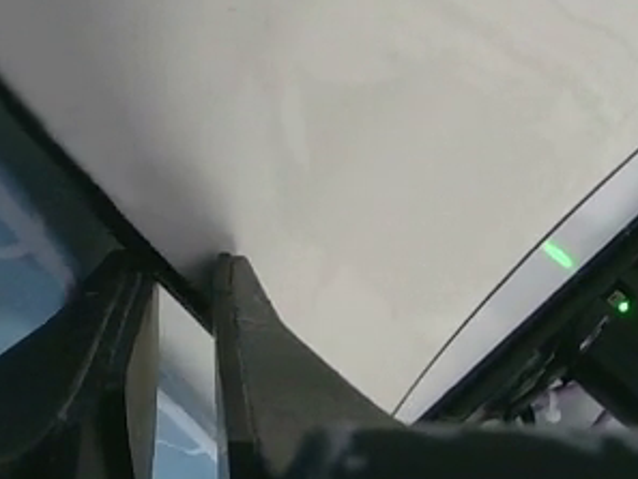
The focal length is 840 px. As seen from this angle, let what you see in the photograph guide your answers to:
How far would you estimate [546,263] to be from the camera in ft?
1.037

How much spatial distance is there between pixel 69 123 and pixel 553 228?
0.686 ft

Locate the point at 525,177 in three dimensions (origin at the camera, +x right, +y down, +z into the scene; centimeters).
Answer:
(5.8, -1.8, 25.0)

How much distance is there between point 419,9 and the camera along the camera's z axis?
0.547 ft

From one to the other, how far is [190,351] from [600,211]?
0.637 feet

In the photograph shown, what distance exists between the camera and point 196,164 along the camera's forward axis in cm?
14.8

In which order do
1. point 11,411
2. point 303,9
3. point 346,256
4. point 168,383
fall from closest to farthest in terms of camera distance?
1. point 11,411
2. point 303,9
3. point 168,383
4. point 346,256

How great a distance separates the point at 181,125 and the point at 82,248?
0.088 feet

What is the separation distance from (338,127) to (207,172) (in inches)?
1.32

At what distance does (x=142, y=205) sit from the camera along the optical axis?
0.144m

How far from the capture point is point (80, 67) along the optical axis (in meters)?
0.117

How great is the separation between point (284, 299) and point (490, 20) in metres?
0.078

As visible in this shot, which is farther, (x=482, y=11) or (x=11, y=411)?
(x=482, y=11)

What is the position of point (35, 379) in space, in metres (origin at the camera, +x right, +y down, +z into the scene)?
(-0.029, 0.014, 0.085)

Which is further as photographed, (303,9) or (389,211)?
(389,211)

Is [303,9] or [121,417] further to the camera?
[303,9]

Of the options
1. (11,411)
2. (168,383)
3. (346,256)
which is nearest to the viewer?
(11,411)

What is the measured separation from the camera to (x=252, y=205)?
168 millimetres

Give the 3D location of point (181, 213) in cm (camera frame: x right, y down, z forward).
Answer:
(-2.6, -0.5, 15.4)

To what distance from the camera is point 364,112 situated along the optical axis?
0.175 metres

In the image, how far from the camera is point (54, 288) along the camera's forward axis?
0.139m

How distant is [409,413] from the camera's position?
0.318 m
